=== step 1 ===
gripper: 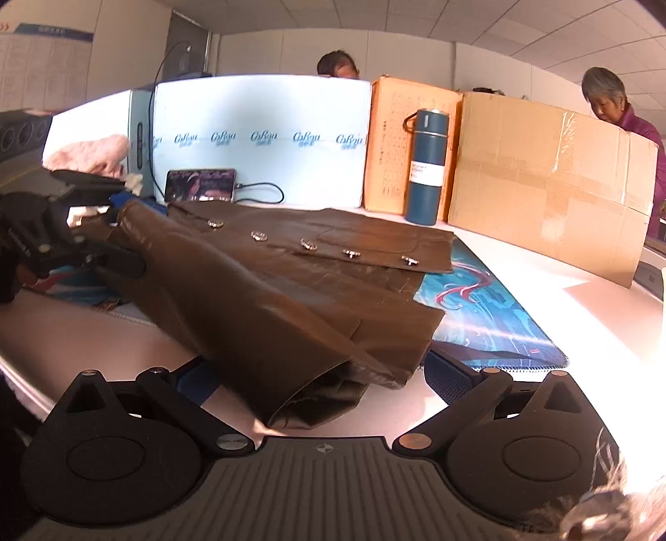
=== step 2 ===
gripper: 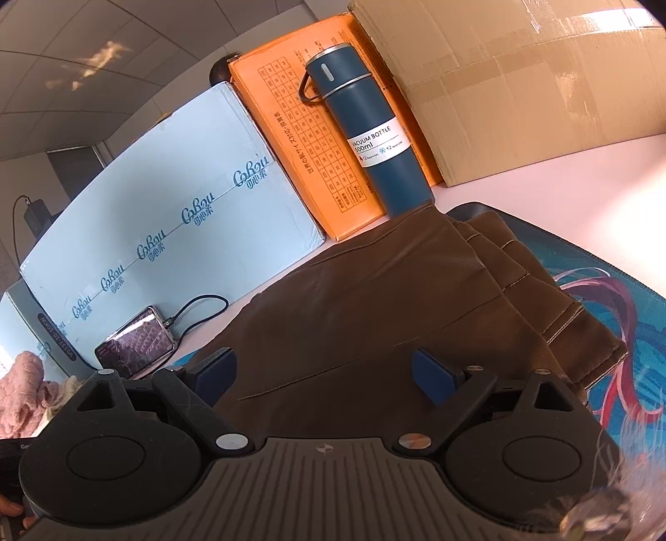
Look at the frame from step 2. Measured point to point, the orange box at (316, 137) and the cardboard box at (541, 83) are two hundred ninety-five millimetres apart.
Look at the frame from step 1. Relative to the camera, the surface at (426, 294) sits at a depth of two hundred seventy-nine millimetres.
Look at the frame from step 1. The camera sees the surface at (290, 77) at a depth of five hundred thirty-nine millimetres.
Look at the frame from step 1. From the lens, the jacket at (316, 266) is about three hundred millimetres away.
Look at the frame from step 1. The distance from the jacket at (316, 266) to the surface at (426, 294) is one hundred eight millimetres.
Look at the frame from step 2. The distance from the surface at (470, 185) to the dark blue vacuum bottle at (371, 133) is one hundred forty-six millimetres.
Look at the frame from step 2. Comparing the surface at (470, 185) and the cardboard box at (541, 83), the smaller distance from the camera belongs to the cardboard box at (541, 83).
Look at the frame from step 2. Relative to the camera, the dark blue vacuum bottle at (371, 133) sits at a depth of three hundred fifteen millimetres.
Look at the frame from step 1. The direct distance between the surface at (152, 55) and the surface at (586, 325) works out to three thousand eight hundred eighty-nine millimetres.
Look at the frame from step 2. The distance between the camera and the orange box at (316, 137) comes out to three hundred seventy-two millimetres.
